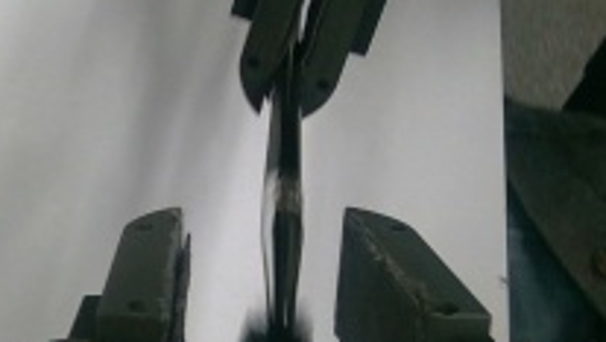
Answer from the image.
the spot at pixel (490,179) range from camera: 0.234 metres.
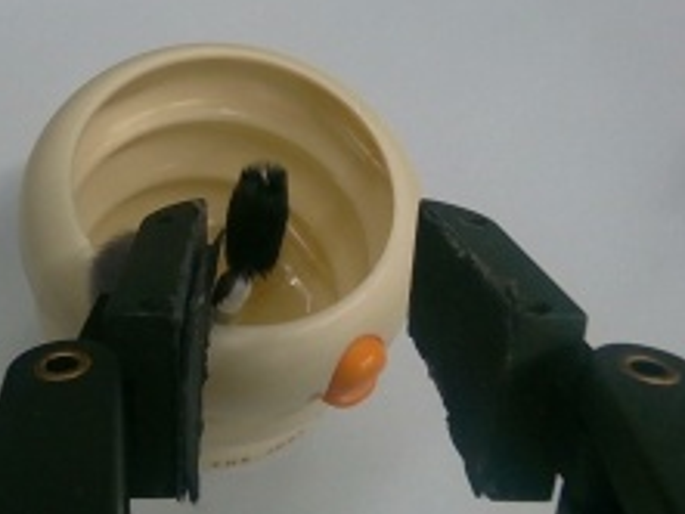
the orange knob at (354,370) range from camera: 0.151 metres.
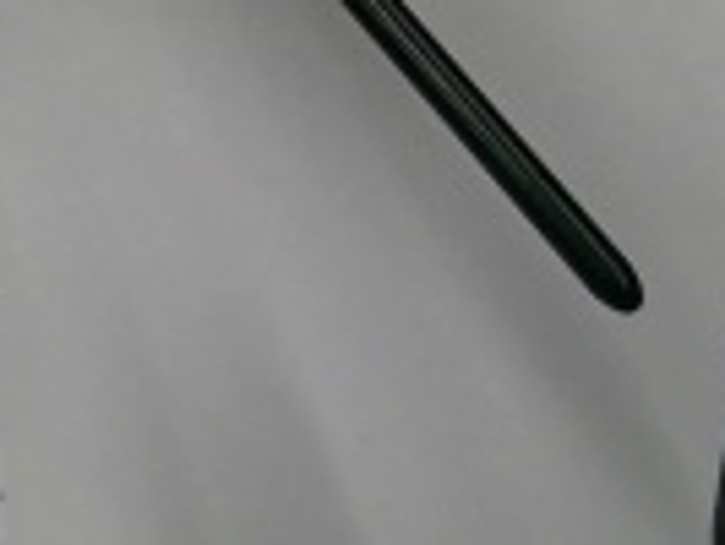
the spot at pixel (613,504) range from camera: 0.198 metres.
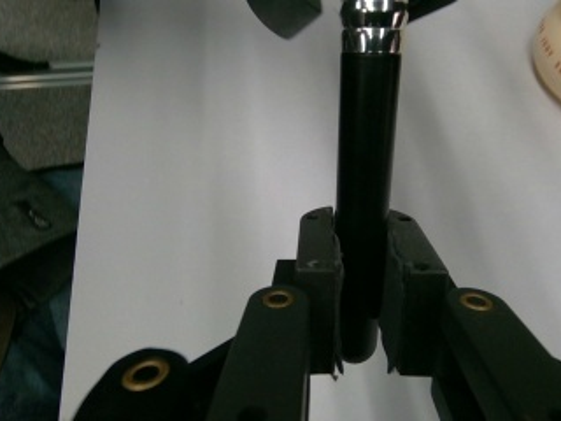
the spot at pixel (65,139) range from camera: 0.765 metres.
